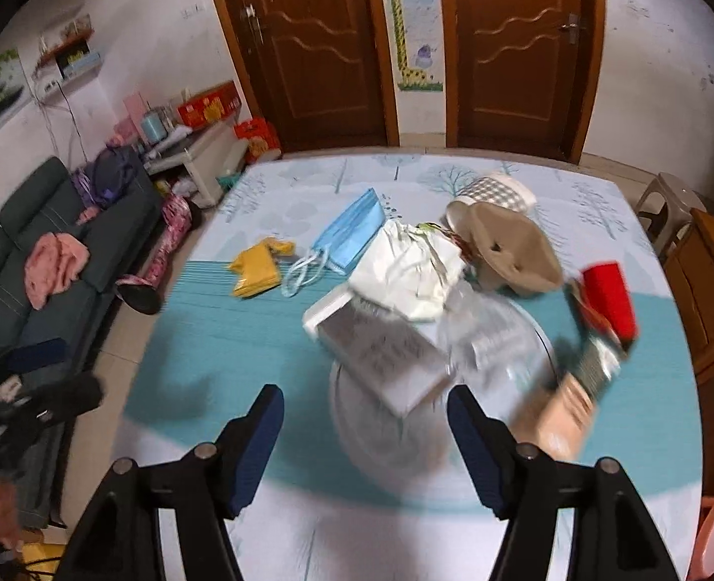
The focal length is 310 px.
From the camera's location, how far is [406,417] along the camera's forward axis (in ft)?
0.731

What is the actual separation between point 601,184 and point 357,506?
1.822 ft

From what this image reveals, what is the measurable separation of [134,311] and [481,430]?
1702 mm

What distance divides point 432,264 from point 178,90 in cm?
225.5

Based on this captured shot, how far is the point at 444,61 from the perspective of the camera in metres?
1.267

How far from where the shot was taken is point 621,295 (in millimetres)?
198

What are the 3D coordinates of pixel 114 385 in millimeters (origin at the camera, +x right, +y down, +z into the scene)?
(-1143, 422, 1044)

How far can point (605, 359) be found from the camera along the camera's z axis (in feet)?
0.556

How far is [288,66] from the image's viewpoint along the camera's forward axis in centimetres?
154.6

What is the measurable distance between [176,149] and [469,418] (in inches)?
74.83

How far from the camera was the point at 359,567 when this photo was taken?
0.509 feet

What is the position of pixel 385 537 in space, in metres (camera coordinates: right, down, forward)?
(0.020, 0.178, 0.168)

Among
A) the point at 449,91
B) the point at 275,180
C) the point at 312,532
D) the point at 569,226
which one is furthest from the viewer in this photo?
the point at 449,91

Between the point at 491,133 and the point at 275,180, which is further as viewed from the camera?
the point at 491,133

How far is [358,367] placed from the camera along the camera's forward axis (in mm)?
233

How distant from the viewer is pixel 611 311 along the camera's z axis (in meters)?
0.193

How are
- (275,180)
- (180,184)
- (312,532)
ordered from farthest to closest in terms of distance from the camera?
1. (180,184)
2. (275,180)
3. (312,532)

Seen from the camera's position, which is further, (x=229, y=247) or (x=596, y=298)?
(x=229, y=247)

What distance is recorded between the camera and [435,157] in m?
0.436

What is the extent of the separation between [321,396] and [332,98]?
2.010 metres

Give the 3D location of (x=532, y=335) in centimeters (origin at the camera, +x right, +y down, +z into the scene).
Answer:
(15.9, 3.9, 24.3)

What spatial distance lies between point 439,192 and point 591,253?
8.28 inches
